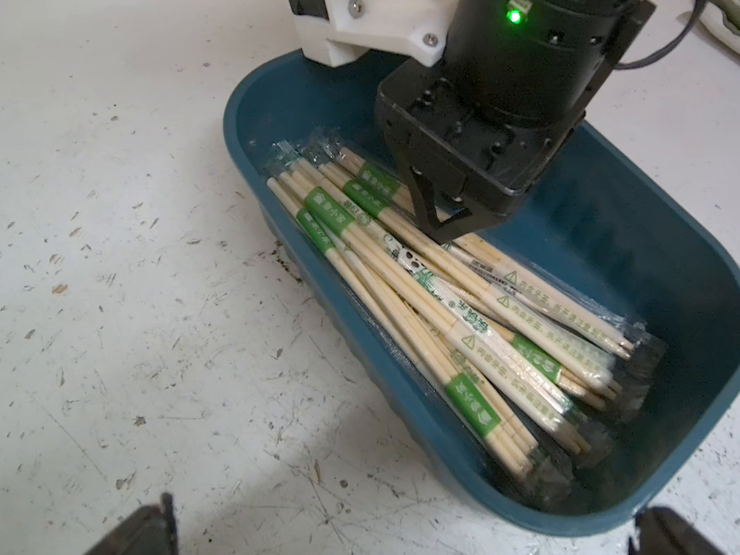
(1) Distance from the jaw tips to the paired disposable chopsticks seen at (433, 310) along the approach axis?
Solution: 15 cm forward.
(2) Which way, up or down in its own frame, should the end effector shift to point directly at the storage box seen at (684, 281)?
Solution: You'd move down.
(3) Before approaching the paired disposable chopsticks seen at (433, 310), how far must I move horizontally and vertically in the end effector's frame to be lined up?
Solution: Move 1 cm right and 5 cm down.
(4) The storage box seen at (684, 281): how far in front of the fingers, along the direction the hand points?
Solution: The storage box seen at (684, 281): 15 cm.
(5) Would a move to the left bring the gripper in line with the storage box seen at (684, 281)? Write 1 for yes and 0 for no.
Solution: 0
